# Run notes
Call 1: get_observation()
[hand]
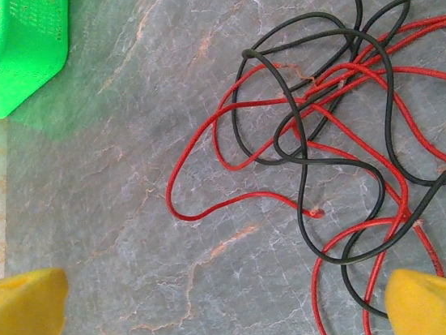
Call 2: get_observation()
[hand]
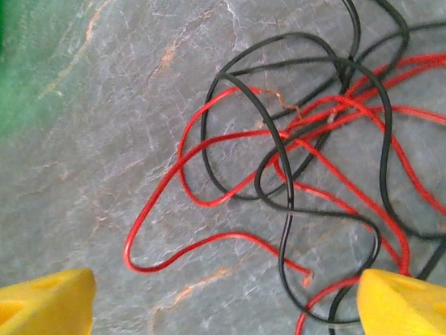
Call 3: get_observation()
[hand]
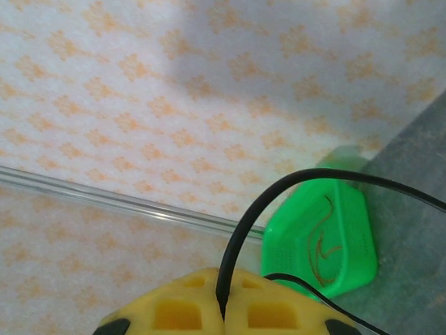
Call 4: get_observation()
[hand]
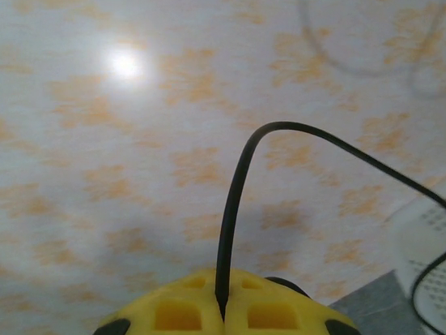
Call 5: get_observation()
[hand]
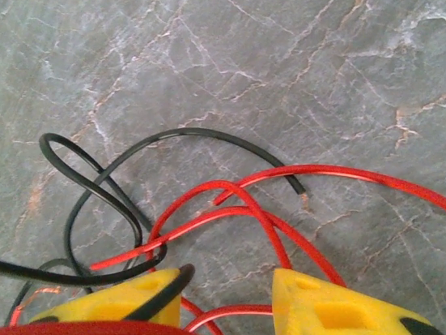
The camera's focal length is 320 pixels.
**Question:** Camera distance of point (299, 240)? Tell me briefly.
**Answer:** Point (299, 240) sits about 111 mm away.

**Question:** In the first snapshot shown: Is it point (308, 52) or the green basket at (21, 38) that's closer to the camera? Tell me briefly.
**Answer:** It looks like point (308, 52) is nearer.

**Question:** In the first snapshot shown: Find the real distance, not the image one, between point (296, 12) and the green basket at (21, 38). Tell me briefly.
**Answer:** I get 362 mm.

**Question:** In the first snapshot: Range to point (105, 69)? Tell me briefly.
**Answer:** About 399 mm from the camera.

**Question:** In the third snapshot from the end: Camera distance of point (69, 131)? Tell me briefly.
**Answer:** Depth: 704 mm.

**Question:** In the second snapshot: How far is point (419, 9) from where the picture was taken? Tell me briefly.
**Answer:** Roughly 160 mm.

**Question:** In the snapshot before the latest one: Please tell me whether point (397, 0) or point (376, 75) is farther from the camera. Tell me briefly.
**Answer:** Probably point (376, 75).

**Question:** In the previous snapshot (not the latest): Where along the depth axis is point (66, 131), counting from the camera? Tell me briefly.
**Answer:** The camera is 282 mm from point (66, 131).

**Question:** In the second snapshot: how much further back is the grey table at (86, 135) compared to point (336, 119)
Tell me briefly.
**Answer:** By about 122 mm.

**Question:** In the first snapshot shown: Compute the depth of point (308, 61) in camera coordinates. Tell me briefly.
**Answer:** Depth: 218 mm.

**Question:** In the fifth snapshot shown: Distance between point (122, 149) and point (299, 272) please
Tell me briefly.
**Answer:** Estimated: 110 mm.

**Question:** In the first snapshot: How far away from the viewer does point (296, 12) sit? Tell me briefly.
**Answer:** 228 mm from the camera.

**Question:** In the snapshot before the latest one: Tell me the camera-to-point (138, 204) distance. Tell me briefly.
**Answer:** It's roughly 347 mm from the lens.

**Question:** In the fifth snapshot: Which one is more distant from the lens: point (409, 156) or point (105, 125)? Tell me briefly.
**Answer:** My answer is point (105, 125).

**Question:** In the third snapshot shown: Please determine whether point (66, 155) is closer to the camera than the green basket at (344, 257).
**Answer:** no

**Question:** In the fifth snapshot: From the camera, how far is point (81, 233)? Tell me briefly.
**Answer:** Depth: 166 mm.

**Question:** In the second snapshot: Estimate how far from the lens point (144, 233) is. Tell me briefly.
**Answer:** Approximately 249 mm.

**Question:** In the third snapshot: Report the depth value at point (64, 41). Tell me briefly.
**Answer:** That's 539 mm.

